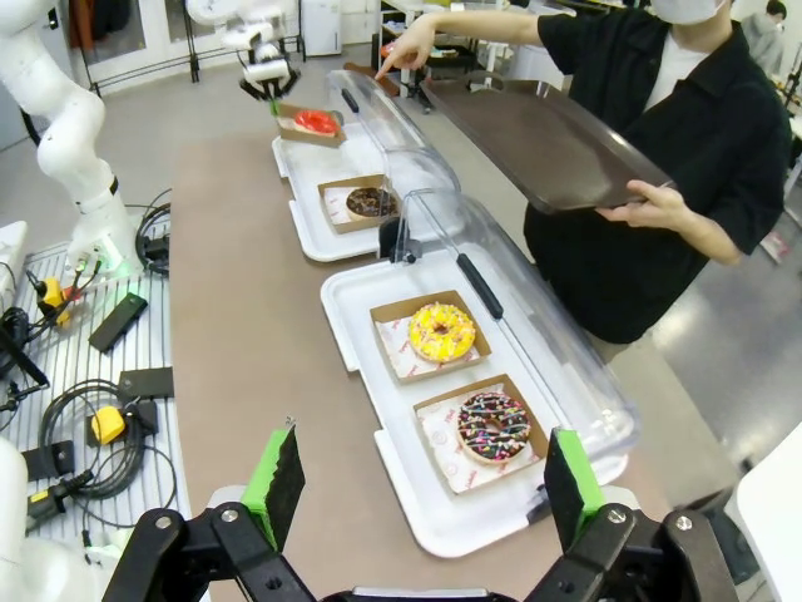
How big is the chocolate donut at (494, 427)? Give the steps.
Real size ≈ 9.3 cm
Opposite edges: (467, 401), (519, 452)
Size in pixels = √((519 − 467)² + (452 − 401)²) = 73 px
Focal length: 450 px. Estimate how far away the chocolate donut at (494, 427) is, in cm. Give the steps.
Depth = focal length × real size / size in pixels = 450 × 9.3 / 73 = 57.3 cm
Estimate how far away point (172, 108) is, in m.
3.12
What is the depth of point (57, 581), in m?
0.41
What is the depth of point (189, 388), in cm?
59.9
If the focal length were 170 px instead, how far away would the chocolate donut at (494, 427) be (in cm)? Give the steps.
Depth = focal length × real size / size in pixels = 170 × 9.3 / 73 = 21.7 cm
